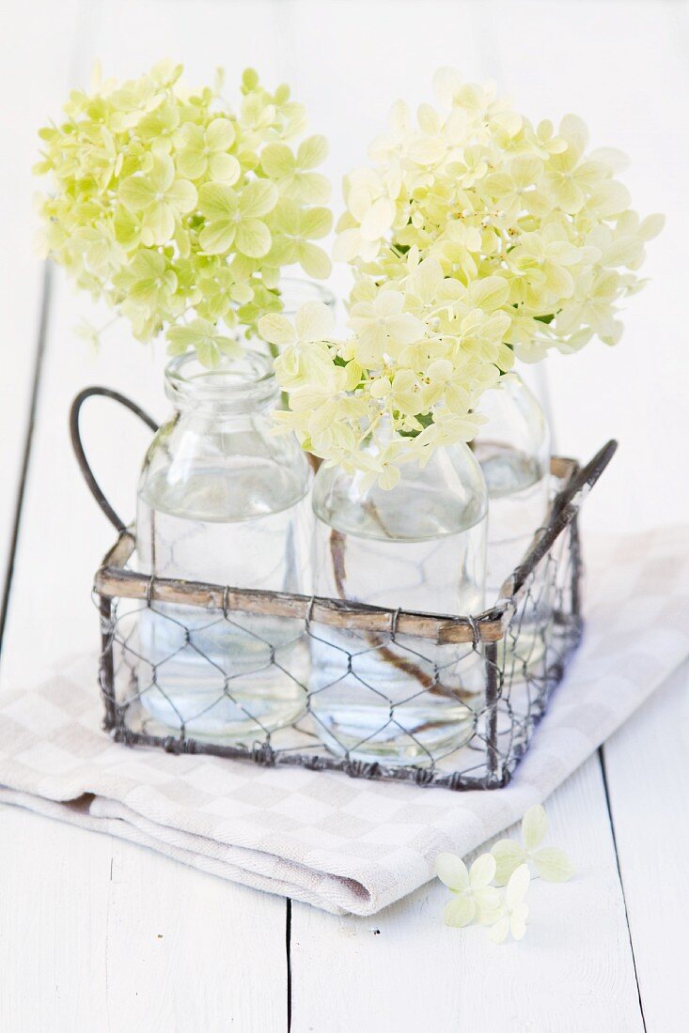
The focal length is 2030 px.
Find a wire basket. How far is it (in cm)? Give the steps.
Pixel: (480, 643)
Edge pixels: (103, 652), (575, 648)
Size in pixels = √((575 - 103)² + (652 - 648)²) = 472 px
Real size ≈ 17.8 cm
Depth = focal length × real size / size in pixels = 2030 × 17.8 / 472 = 76.6 cm
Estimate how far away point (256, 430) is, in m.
0.757
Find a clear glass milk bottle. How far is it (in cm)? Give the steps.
Pixel: (224, 543)
Edge pixels: (224, 365), (224, 734)
Size in pixels = 734 - 365 = 369 px
Real size ≈ 13.9 cm
Depth = focal length × real size / size in pixels = 2030 × 13.9 / 369 = 76.5 cm
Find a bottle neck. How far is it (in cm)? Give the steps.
Pixel: (223, 385)
Edge pixels: (165, 386), (277, 385)
Size in pixels = √((277 - 165)² + (386 - 385)²) = 112 px
Real size ≈ 4.1 cm
Depth = focal length × real size / size in pixels = 2030 × 4.1 / 112 = 74.3 cm
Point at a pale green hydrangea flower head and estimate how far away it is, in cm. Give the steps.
Pixel: (184, 204)
Edge pixels: (41, 137), (329, 266)
Size in pixels = √((329 - 41)² + (266 - 137)²) = 316 px
Real size ≈ 11.0 cm
Depth = focal length × real size / size in pixels = 2030 × 11.0 / 316 = 70.7 cm
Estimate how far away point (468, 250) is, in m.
0.678
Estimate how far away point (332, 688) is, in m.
0.759
